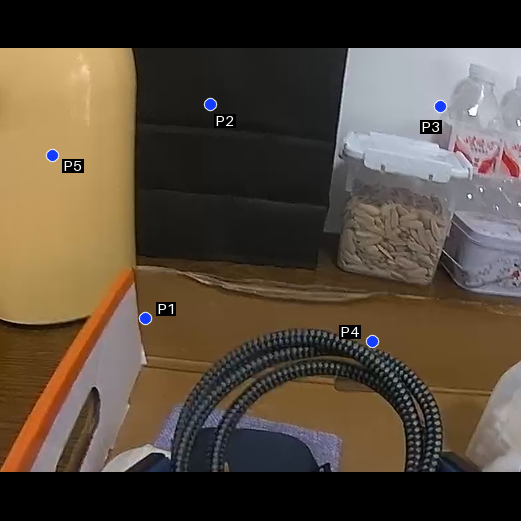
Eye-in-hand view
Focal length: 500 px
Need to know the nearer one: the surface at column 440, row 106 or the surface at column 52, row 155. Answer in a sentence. Measured from the camera, the closer of the surface at column 440, row 106 and the surface at column 52, row 155 is the surface at column 52, row 155.
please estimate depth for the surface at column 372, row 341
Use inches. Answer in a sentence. Looking through the camera, the surface at column 372, row 341 is about 11.9 inches away.
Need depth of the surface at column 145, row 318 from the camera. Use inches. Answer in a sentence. Relative to the camera, the surface at column 145, row 318 sits at a depth of 11.9 inches.
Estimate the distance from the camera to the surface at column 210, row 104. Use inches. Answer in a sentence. The depth of the surface at column 210, row 104 is 17.1 inches.
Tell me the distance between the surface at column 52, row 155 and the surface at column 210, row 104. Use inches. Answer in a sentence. The real-world distance between the surface at column 52, row 155 and the surface at column 210, row 104 is approximately 6.6 inches.
